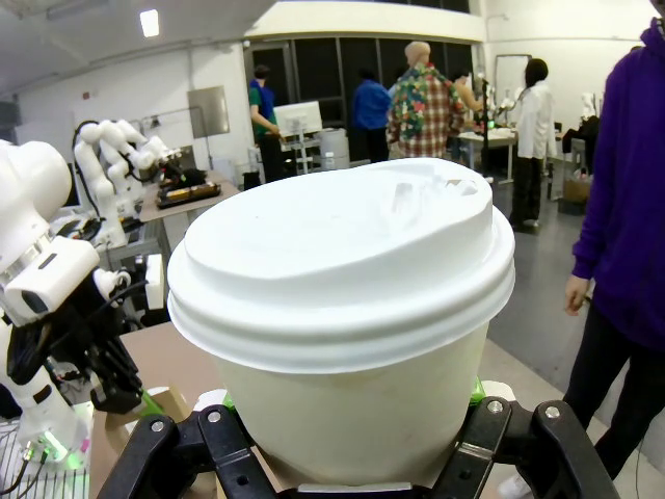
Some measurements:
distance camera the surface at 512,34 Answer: Around 555.6 centimeters
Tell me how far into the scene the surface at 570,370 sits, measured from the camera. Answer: Around 175.0 centimeters
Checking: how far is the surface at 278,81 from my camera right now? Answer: Around 592.4 centimeters
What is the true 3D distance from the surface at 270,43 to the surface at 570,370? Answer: Around 622.0 centimeters
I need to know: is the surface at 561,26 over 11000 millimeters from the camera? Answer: No
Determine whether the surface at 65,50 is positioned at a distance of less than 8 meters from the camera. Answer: Yes
